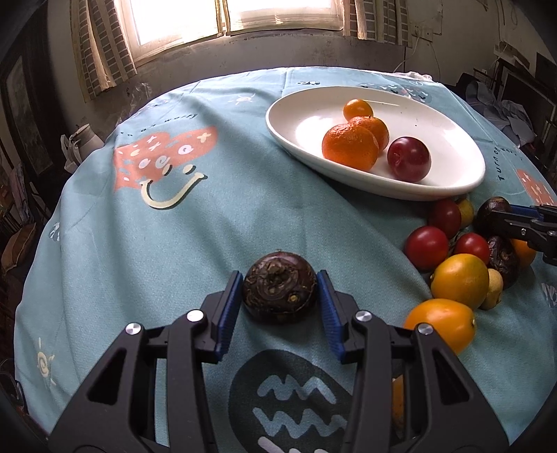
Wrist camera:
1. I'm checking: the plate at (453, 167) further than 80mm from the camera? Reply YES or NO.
YES.
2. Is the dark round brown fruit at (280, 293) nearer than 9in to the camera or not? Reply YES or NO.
YES.
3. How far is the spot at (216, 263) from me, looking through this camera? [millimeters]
Roughly 134mm from the viewpoint.
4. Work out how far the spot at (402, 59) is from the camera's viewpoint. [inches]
29.3in or so.
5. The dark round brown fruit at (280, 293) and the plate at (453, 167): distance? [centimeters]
I'd say 22.3cm.
